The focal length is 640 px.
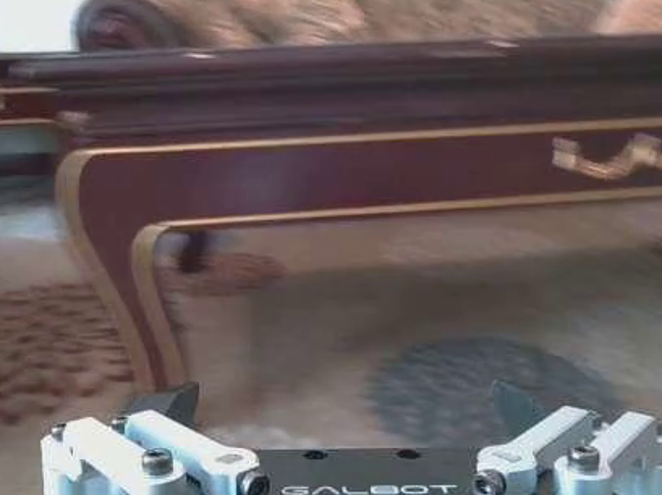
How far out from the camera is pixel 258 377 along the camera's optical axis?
1.031 m

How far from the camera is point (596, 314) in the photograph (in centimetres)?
121.9

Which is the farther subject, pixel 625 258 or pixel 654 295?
pixel 625 258

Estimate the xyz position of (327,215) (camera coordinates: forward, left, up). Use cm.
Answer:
(78.2, 0.4, 3.8)

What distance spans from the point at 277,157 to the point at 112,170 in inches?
7.52

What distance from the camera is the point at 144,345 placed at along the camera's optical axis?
81.1cm

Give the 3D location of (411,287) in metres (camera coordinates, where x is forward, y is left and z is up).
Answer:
(1.381, -0.173, -0.086)

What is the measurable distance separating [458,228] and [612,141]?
970mm

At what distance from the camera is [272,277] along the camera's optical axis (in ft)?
4.785

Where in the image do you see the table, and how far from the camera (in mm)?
[442, 160], 787 mm

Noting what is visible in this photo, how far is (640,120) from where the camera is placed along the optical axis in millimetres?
806

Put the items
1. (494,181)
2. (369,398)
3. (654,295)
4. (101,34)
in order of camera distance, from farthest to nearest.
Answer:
1. (101,34)
2. (654,295)
3. (369,398)
4. (494,181)

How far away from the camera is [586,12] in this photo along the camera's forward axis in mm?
2466

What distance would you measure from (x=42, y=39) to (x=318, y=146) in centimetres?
226.4

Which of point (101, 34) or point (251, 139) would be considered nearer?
point (251, 139)

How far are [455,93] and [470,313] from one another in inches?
23.26

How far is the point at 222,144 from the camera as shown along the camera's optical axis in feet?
2.422

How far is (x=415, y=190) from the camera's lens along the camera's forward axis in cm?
79.7
